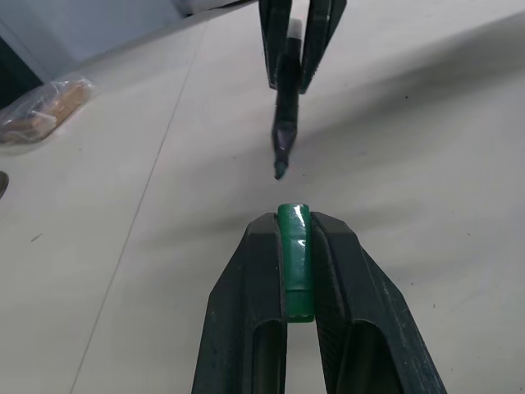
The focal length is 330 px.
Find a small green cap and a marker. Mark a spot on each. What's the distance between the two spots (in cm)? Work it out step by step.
Small green cap: at (295, 255), depth ≈ 8.7 cm
Marker: at (285, 107), depth ≈ 13.2 cm
Difference in the image plane ≈ 5.2 cm
Depth difference = 13.2 - 8.7 = 4.5 cm
Straight-line distance = sqrt(difference in the image plane^2 + depth difference^2) = sqrt(5.2^2 + 4.5^2) = 6.9 cm
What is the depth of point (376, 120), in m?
0.26
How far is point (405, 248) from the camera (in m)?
0.18
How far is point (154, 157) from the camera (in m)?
0.36
